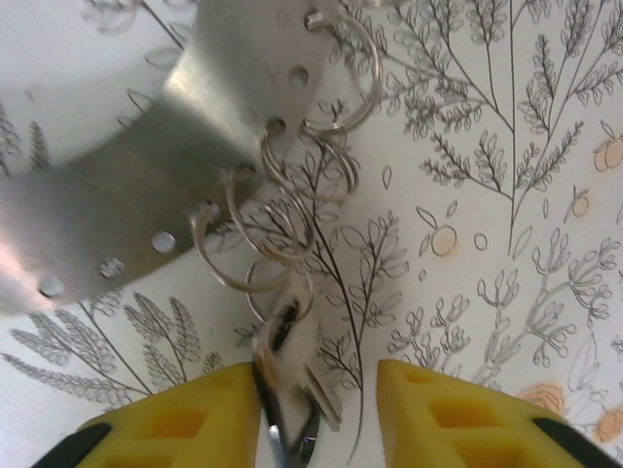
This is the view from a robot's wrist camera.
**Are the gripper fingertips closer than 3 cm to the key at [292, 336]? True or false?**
true

